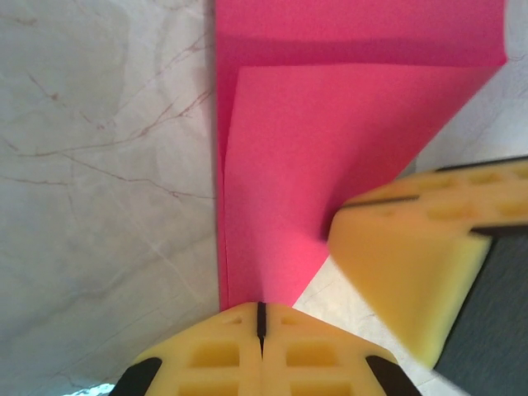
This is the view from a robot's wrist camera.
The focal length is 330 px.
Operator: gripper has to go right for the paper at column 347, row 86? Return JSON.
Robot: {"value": true}
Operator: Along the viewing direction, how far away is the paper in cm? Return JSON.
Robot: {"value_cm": 8.2}
